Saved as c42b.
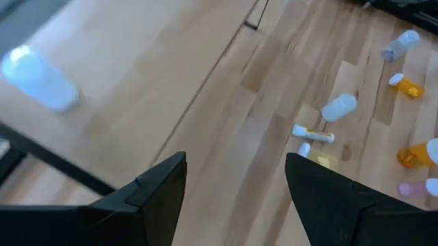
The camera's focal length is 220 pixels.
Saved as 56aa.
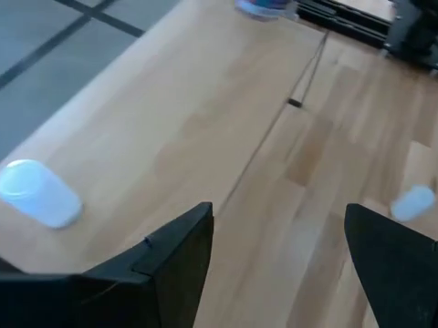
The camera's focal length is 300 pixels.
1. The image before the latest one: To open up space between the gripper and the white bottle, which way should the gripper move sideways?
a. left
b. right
b.
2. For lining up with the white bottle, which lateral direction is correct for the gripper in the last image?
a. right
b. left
b.
